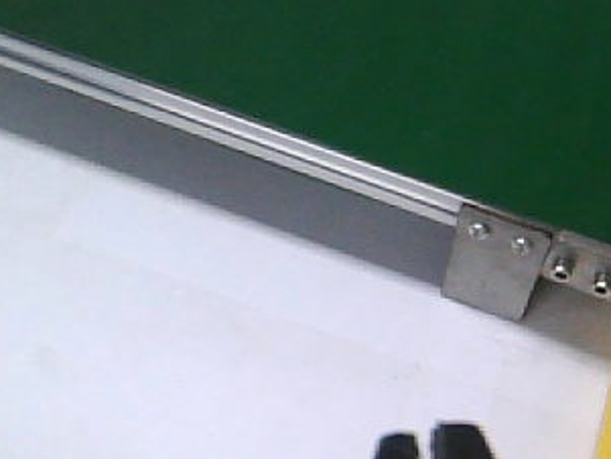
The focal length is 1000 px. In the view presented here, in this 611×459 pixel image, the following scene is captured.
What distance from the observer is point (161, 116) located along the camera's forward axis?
369 mm

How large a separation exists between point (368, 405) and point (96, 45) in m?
0.162

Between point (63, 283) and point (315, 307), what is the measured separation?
0.097 meters

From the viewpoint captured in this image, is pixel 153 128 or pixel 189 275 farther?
pixel 153 128

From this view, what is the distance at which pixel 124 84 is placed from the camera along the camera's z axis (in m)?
0.363

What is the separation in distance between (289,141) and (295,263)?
0.068m

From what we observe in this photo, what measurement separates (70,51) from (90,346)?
108 millimetres

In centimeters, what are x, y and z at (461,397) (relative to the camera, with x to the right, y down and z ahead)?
(5.9, 6.3, 37.2)

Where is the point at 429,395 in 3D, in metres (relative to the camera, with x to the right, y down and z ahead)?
(0.046, 0.062, 0.373)

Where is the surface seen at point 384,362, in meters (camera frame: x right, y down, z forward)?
(0.030, 0.051, 0.380)

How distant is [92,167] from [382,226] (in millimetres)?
122

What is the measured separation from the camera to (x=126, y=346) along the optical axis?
0.386m

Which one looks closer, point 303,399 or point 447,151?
point 447,151

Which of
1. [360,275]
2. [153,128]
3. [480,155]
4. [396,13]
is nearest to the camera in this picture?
[480,155]

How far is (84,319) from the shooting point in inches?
15.42

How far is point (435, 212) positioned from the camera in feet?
1.135

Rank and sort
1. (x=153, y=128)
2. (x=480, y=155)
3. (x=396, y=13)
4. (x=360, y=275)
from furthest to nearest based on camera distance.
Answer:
1. (x=153, y=128)
2. (x=360, y=275)
3. (x=396, y=13)
4. (x=480, y=155)

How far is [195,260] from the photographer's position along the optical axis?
0.403 meters

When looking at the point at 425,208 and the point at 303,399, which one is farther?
the point at 303,399

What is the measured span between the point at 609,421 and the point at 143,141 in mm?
222

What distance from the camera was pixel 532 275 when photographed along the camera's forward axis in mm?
348

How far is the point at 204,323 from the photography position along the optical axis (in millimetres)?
390

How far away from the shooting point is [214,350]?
384 millimetres
